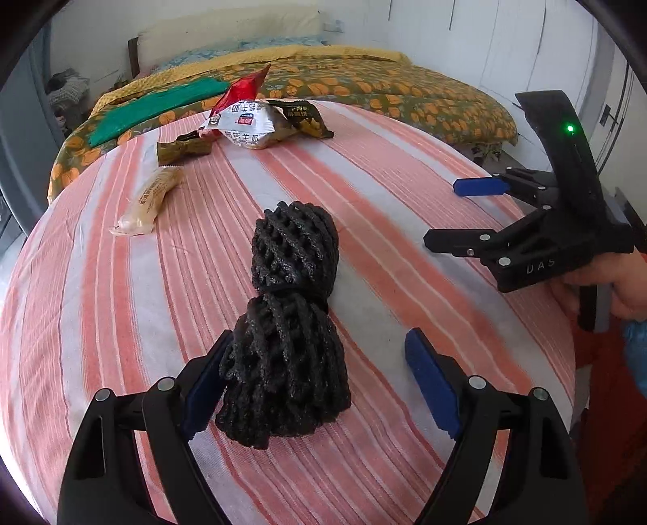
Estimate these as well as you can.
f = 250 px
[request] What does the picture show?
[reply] A bundled black rope-like item and several snack wrappers sit on a striped round surface in a bedroom, with black grippers in view.
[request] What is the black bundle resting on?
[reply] The striped cloth
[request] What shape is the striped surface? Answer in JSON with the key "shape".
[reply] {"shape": "round"}
[request] Say which is nearer to the lens: the silver packet @ (246, 122) or the pale snack wrapper @ (149, 199).
[reply] the pale snack wrapper
